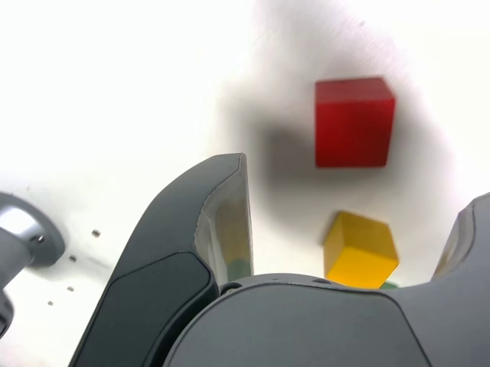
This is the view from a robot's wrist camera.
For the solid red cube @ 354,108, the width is 0.038 metres.
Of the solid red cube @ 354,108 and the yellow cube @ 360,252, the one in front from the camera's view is the solid red cube.
